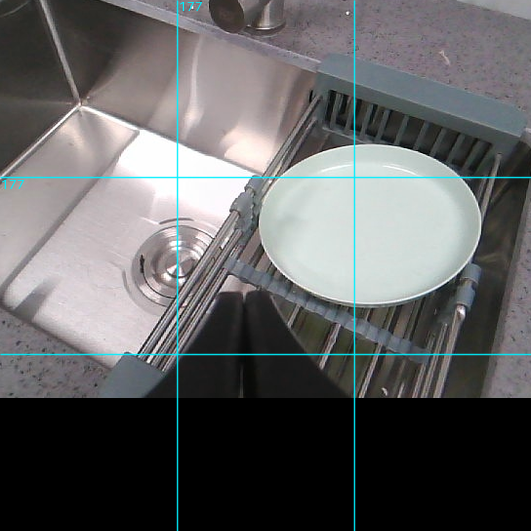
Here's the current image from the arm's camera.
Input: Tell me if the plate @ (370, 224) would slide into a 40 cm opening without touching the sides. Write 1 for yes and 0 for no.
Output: 1
